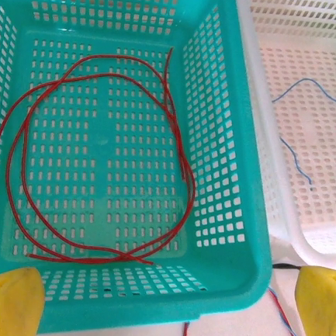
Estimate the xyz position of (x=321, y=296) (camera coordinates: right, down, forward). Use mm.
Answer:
(41, 34, 81)

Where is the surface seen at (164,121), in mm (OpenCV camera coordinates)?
(-5, -56, 370)

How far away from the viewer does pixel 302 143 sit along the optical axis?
15.87 inches

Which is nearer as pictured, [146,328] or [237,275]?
[237,275]

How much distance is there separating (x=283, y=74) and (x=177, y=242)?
0.280 metres

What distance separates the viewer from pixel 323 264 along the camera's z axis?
250mm

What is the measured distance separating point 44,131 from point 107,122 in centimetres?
7.0

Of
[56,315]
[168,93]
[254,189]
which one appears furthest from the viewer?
[168,93]

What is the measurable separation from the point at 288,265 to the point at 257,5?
1.070ft

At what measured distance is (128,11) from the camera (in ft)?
1.190

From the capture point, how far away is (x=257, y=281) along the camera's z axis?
0.762 ft

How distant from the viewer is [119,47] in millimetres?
385

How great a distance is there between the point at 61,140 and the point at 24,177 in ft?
0.183

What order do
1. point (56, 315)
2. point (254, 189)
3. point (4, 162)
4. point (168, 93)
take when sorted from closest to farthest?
point (56, 315), point (254, 189), point (4, 162), point (168, 93)

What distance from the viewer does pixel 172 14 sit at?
372 millimetres

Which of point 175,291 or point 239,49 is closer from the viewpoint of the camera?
point 175,291

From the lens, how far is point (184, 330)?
0.306 meters

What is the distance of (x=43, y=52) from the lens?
1.189 ft

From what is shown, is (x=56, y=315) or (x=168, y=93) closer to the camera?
(x=56, y=315)

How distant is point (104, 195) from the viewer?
0.327 metres

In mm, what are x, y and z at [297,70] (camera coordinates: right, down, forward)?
(186, -141, 440)

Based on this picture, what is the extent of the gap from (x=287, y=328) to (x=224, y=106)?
0.822ft

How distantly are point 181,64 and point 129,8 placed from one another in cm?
9.0
